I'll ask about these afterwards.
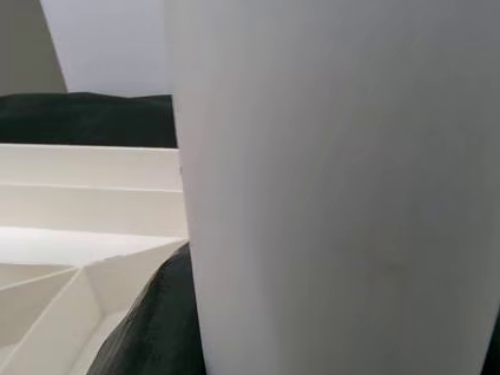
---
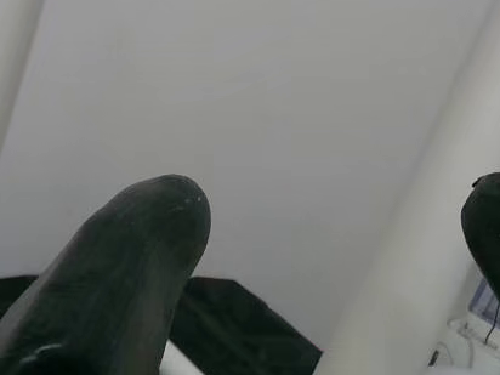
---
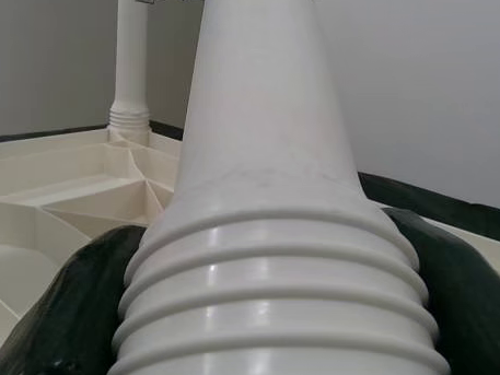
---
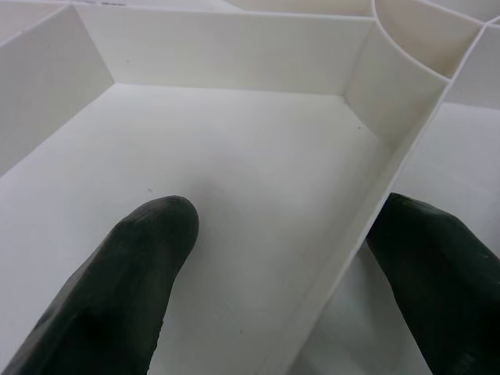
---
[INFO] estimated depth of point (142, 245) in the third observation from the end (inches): 2.9
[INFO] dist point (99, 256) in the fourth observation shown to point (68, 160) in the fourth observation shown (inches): 3.5
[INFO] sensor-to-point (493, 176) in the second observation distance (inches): 3.6
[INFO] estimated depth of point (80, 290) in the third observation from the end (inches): 2.5
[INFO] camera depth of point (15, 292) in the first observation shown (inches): 8.6
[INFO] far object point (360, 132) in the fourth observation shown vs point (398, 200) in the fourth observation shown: point (360, 132) in the fourth observation shown
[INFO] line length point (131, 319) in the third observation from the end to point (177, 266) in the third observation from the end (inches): 0.8
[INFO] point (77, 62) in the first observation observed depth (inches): 22.4
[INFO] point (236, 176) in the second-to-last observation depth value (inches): 2.6
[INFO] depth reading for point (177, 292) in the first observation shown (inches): 2.7
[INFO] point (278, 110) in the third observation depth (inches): 2.9
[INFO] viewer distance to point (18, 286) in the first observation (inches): 8.6
